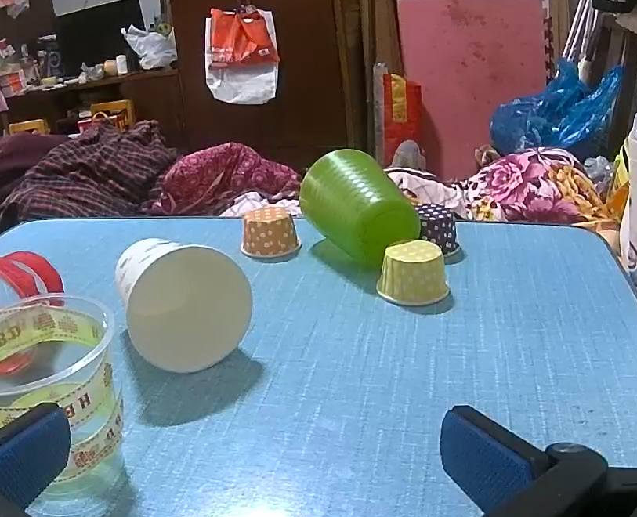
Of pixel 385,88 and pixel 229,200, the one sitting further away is pixel 385,88.
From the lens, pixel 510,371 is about 0.30 m away.
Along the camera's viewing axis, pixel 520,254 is 0.43 m out.
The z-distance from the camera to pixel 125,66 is 2.68 m.
